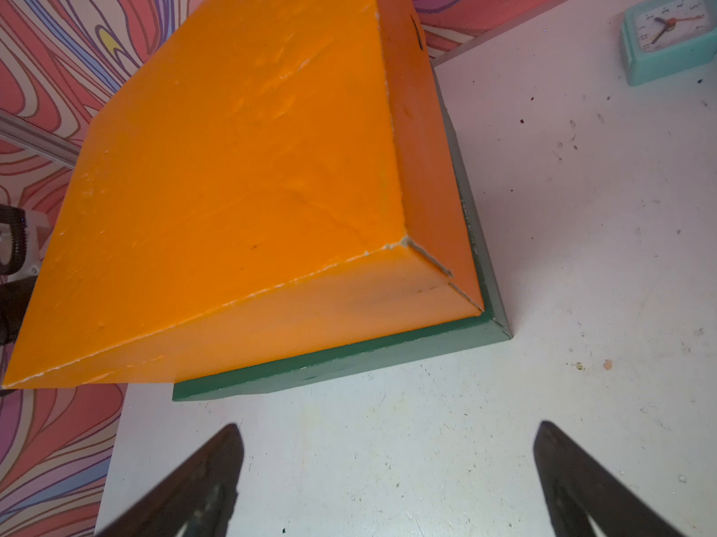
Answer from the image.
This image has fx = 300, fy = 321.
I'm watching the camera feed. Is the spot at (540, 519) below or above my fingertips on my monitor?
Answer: below
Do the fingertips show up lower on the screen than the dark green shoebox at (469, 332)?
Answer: yes
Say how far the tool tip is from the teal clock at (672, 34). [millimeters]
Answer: 391 mm
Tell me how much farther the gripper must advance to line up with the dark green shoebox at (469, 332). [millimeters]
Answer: 106 mm
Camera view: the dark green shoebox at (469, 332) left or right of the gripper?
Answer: right
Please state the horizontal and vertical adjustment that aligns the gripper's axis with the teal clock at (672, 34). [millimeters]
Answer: right: 249 mm, up: 142 mm
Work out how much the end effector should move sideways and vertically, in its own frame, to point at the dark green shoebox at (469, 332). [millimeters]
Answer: right: 53 mm, down: 43 mm
